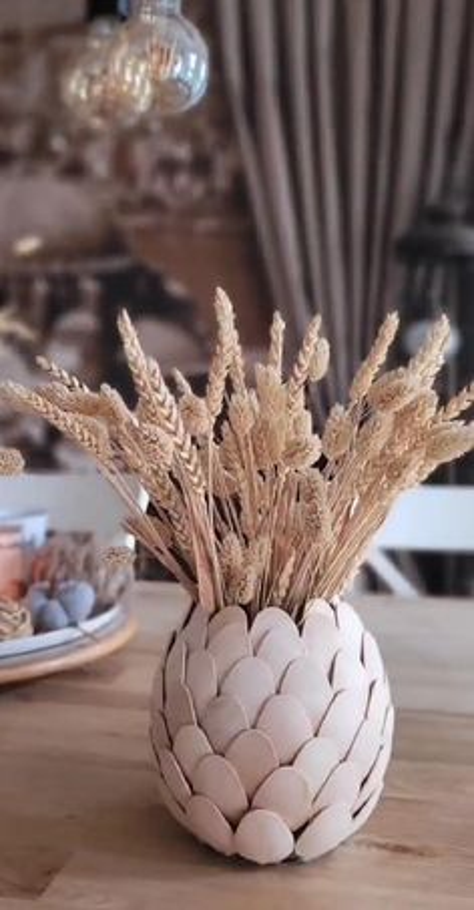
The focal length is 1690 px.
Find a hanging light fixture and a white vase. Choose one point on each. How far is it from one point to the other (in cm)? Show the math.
Hanging light fixture: at (99, 83), depth ≈ 245.4 cm
White vase: at (272, 730), depth ≈ 116.0 cm
Difference in the image plane ≈ 76.3 cm
Depth difference = 245.4 - 116.0 = 129.4 cm
Total distance = √(difference in the image plane² + depth difference²) = √(76.3² + 129.4²) = 150.2 cm
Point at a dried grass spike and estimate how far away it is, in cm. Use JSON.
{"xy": [374, 358], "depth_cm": 118.1}
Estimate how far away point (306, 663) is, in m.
1.171
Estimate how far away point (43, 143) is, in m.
3.422
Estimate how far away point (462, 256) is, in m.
3.158
